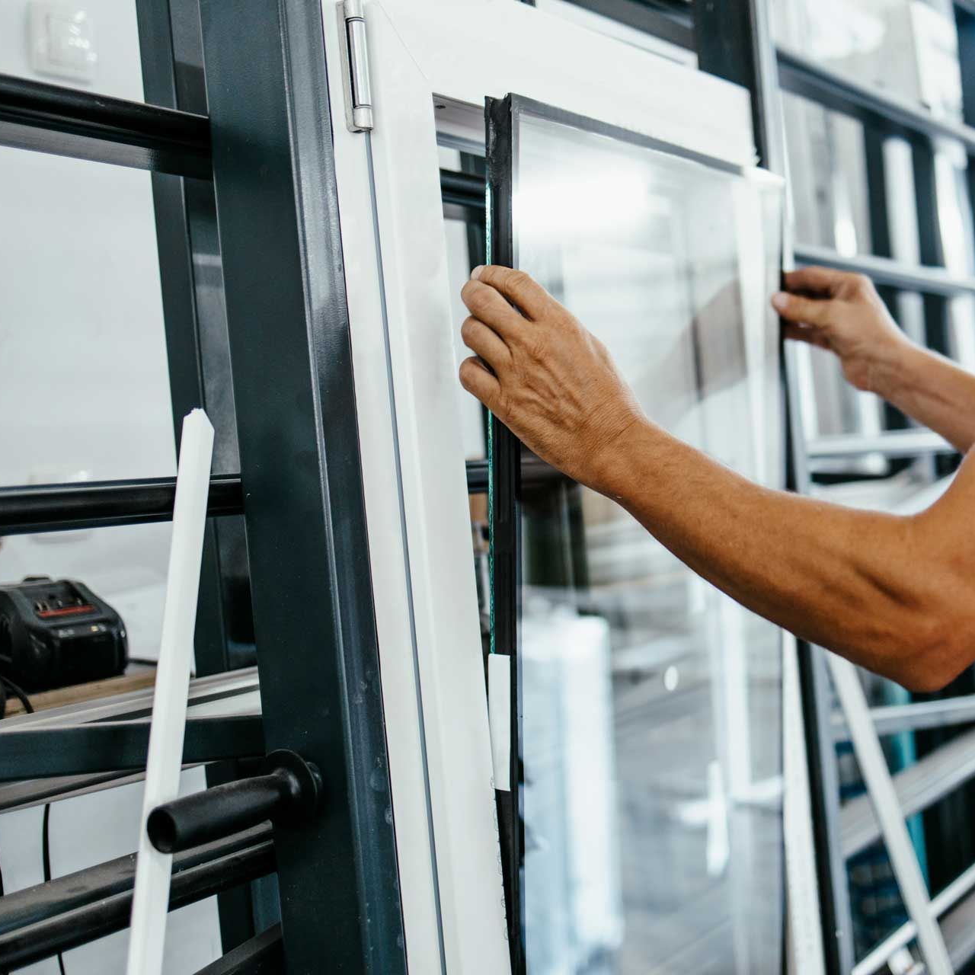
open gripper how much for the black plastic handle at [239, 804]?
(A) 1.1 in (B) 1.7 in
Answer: (A)
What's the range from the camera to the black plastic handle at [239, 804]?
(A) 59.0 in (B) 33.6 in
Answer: (B)
